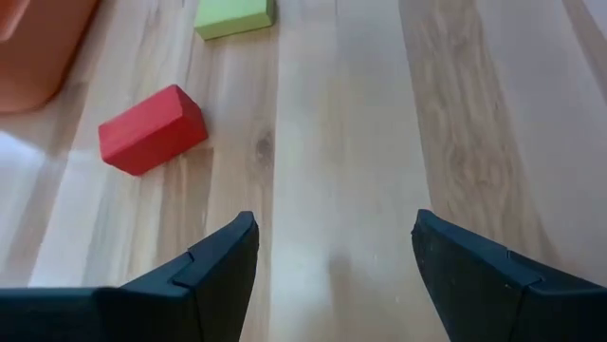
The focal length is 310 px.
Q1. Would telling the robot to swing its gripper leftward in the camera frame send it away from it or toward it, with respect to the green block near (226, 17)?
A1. toward it

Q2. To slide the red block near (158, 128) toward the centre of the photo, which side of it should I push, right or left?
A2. left

